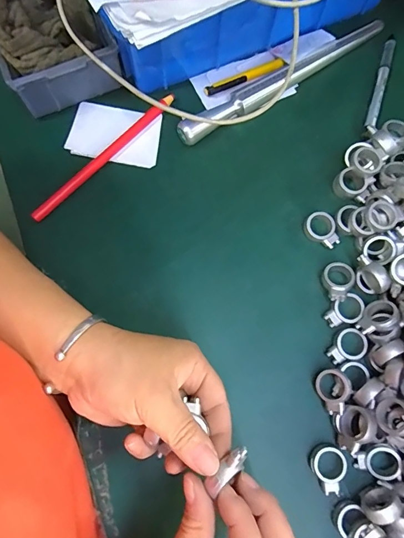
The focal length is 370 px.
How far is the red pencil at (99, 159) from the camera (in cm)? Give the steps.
Edges: (33, 219), (173, 96)
Real span across the line of sight ≈ 16.9 cm
Apparent span = √((173 - 33)² + (219 - 96)²) = 186 px
Depth = focal length × real span / apparent span = 370 × 16.9 / 186 = 33.6 cm
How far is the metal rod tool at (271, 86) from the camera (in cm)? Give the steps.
Edges: (179, 137), (383, 26)
Real span across the line of sight ≈ 22.0 cm
Apparent span = √((383 - 179)² + (137 - 26)²) = 232 px
Depth = focal length × real span / apparent span = 370 × 22.0 / 232 = 35.1 cm
